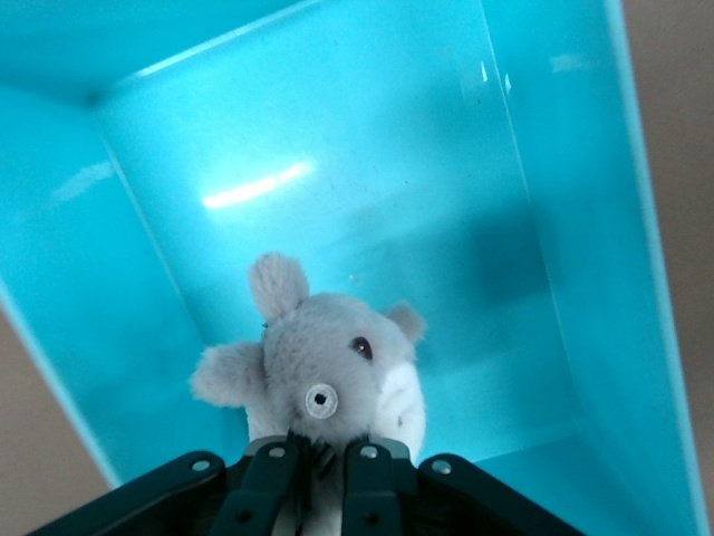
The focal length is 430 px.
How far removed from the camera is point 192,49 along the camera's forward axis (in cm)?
23.0

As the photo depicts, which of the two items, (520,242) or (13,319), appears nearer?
(13,319)

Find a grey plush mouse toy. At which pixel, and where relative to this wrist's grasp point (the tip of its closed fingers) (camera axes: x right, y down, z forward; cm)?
[325,373], offset (0.0, -3.2, -3.2)

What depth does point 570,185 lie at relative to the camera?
197 mm

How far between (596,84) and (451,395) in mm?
196

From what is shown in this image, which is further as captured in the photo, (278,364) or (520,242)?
(520,242)

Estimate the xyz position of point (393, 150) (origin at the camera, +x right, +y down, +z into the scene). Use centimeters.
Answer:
(1.8, -6.8, 24.0)

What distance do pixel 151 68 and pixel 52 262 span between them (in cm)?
11.7

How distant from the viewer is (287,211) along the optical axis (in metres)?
0.25

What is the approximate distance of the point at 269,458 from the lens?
0.384 feet

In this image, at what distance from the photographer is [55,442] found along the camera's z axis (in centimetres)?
30.1

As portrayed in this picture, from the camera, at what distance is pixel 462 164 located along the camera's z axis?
0.24 m

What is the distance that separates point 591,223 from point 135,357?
230mm

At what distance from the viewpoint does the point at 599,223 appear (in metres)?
0.18

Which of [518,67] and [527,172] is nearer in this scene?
[518,67]

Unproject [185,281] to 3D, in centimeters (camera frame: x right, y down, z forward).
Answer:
(-10.8, 0.6, 26.6)

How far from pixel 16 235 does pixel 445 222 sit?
205 mm

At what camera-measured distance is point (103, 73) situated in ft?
0.73
